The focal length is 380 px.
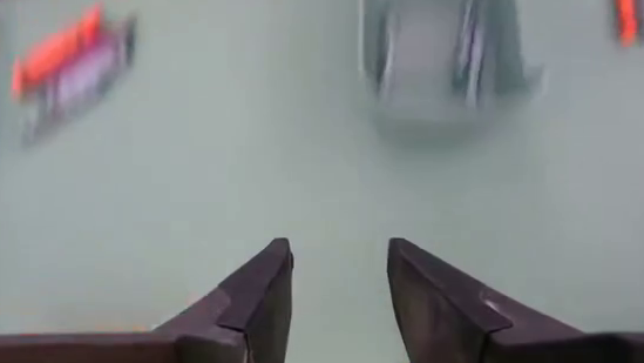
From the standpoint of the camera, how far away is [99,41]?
0.30m

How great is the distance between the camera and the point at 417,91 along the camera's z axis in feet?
0.85

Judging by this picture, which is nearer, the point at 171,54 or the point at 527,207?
the point at 527,207

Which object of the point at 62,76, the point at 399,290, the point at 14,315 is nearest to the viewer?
the point at 399,290

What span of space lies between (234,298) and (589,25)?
296 millimetres

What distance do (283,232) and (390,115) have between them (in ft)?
0.34

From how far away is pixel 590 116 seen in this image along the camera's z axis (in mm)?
243

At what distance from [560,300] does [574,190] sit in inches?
2.57

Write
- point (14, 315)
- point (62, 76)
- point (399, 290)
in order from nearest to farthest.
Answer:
1. point (399, 290)
2. point (14, 315)
3. point (62, 76)

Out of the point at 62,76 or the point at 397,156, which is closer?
the point at 397,156

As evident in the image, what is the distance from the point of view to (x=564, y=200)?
0.762 feet

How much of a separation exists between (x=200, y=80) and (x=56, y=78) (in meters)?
0.12

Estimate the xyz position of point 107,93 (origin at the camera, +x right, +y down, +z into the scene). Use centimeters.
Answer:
(-16.6, -6.8, 28.7)

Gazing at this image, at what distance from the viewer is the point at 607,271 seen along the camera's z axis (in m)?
0.22

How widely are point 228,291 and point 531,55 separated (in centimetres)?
26.4

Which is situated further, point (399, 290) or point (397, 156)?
point (397, 156)

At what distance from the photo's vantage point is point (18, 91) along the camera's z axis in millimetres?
296

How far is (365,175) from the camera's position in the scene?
24.9 centimetres

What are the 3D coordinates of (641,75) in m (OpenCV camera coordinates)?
(0.199, -0.066, 0.246)

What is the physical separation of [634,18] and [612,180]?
4.35 inches

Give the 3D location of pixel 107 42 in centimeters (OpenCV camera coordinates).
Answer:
(-17.3, -11.1, 29.9)

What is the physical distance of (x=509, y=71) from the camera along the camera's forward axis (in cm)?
25.6

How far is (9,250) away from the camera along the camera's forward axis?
26.2 centimetres
